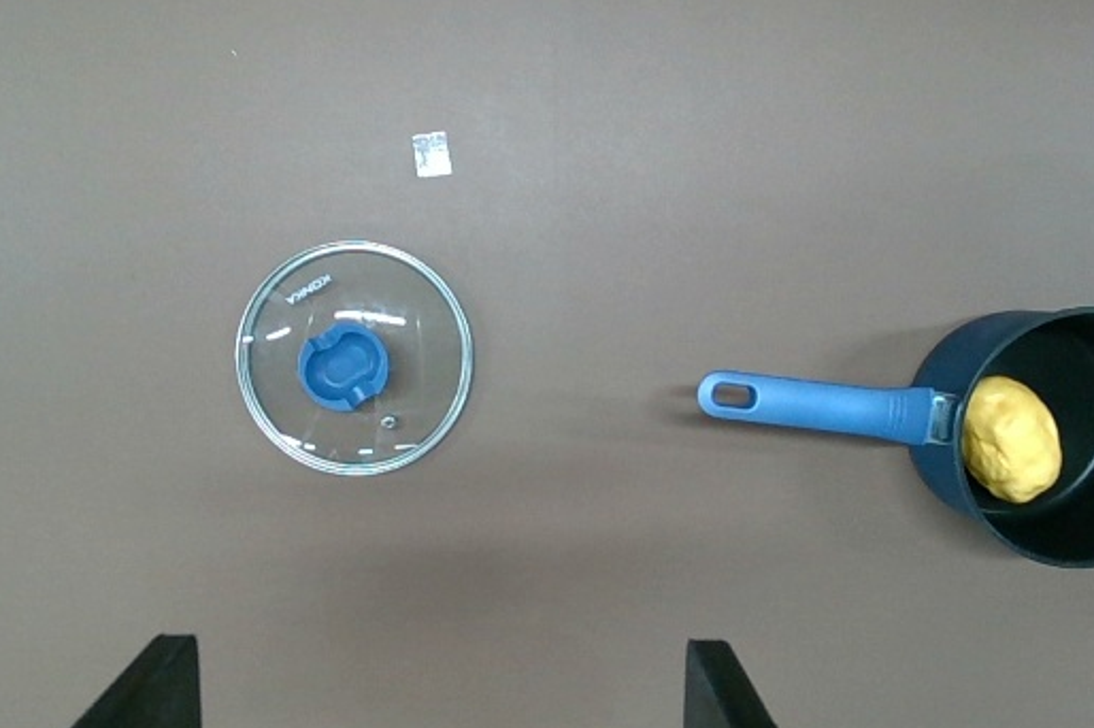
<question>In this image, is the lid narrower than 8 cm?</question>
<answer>No</answer>
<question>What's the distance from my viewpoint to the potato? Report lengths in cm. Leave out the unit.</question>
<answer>54.9</answer>
